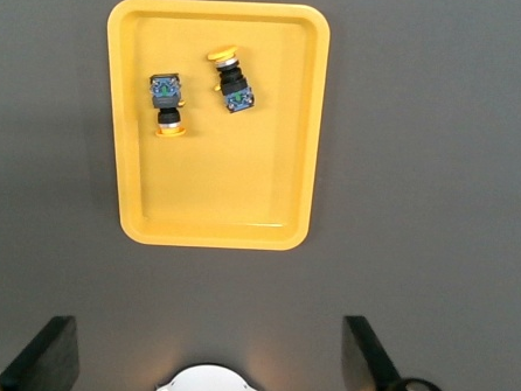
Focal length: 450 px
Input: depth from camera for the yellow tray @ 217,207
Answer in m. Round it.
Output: 0.66
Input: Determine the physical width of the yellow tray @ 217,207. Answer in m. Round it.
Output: 0.27
